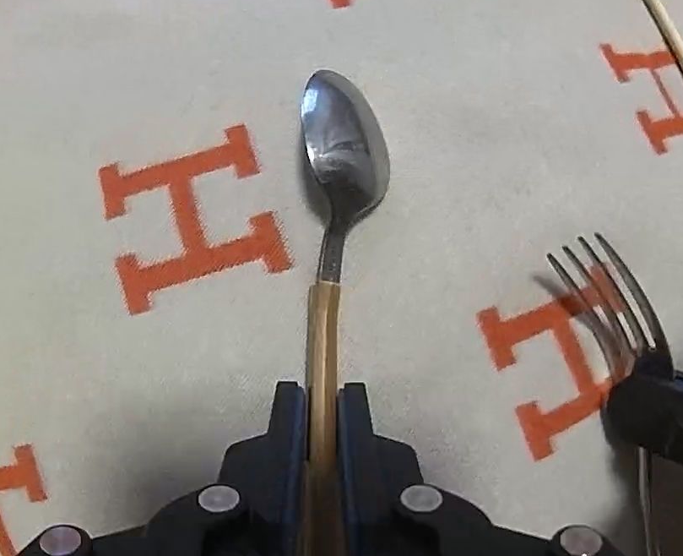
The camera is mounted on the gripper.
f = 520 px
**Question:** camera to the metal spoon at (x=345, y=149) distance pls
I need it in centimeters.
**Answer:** 13.3 cm.

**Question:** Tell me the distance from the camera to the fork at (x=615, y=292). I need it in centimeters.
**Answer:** Roughly 14.0 cm.

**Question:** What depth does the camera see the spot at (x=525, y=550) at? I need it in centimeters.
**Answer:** I'd estimate 7.1 cm.

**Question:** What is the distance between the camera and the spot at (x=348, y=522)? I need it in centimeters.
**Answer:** Maybe 7.8 cm.

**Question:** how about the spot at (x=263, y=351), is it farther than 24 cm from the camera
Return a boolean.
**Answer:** False

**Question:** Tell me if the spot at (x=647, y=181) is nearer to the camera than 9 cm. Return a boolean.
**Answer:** False

